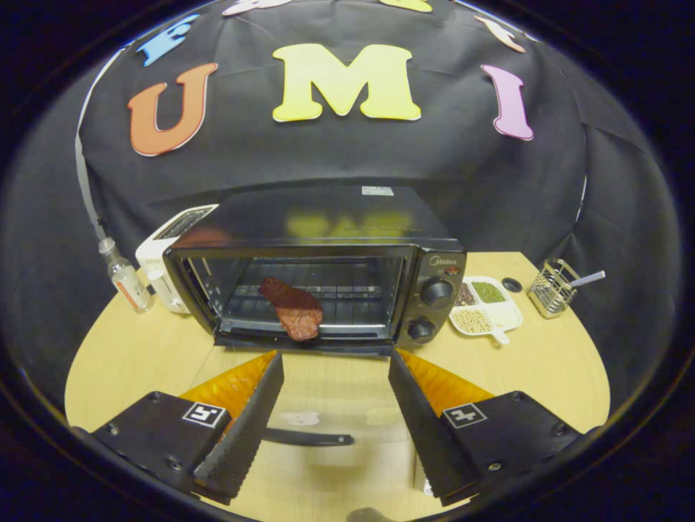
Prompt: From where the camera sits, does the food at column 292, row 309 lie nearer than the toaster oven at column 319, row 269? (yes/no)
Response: Yes

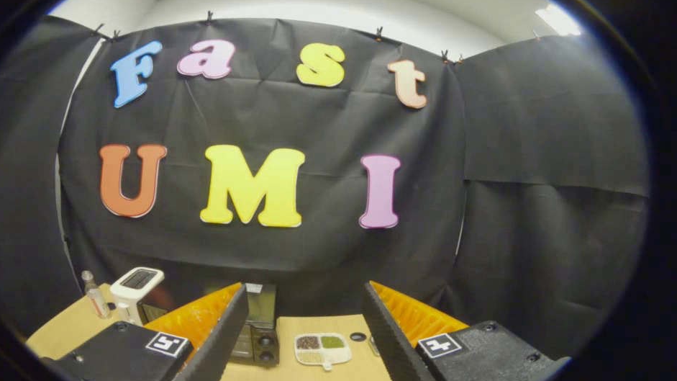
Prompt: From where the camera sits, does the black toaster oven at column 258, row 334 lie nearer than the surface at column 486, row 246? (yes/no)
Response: Yes

